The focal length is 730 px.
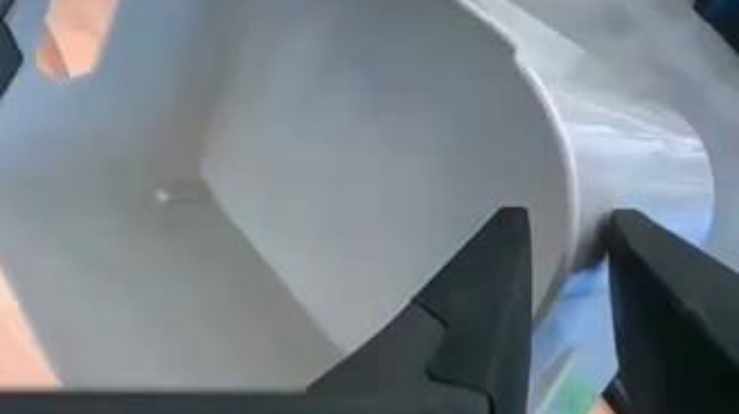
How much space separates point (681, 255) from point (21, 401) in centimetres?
7.0

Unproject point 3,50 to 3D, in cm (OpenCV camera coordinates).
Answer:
(-7.7, -3.4, 16.4)

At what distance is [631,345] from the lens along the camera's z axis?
0.289 feet

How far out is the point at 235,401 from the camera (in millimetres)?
38

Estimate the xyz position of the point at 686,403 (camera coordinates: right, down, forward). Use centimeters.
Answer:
(3.2, 2.0, 7.1)

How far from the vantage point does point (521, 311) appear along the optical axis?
8.3cm

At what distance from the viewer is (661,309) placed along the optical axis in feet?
0.251

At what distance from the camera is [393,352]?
0.217 feet

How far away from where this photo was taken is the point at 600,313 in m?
0.120

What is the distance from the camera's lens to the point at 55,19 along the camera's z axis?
21.98 inches

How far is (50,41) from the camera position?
54.8cm

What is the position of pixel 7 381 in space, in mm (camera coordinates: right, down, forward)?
(-187, 90, 426)

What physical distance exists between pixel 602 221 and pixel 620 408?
49.9 cm

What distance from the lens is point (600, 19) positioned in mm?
2218
